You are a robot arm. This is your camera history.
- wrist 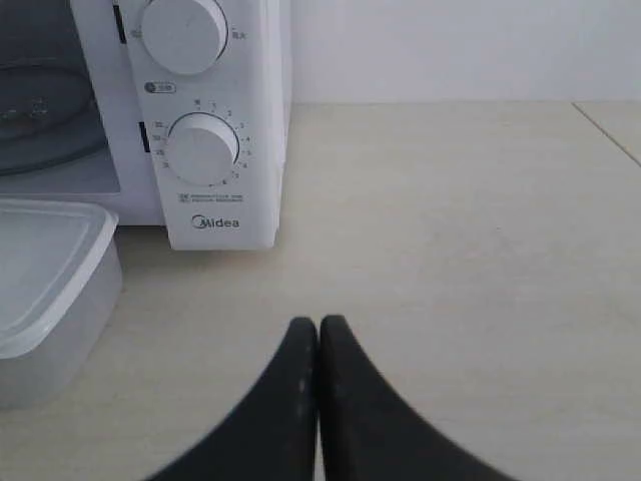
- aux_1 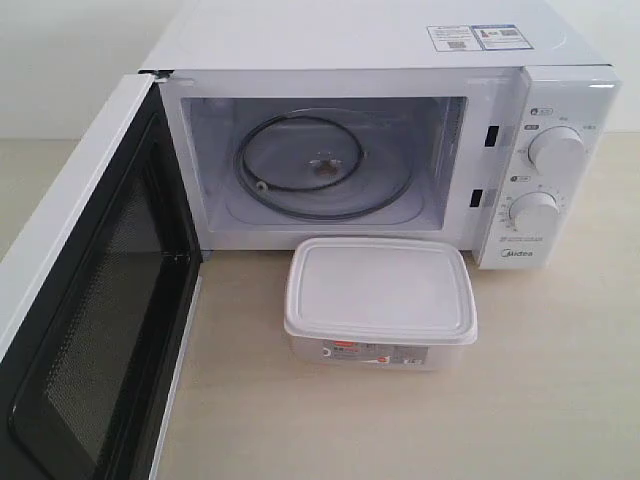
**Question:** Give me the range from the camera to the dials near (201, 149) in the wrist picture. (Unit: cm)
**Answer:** 32 cm.

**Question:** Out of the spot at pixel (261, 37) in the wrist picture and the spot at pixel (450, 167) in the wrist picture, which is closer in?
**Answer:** The spot at pixel (261, 37) in the wrist picture.

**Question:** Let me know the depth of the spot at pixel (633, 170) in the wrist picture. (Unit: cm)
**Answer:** 53 cm.

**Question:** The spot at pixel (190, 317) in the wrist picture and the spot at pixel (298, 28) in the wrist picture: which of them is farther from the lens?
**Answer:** The spot at pixel (298, 28) in the wrist picture.

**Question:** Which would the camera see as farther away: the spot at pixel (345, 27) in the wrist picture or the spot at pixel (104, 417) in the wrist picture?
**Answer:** The spot at pixel (345, 27) in the wrist picture.

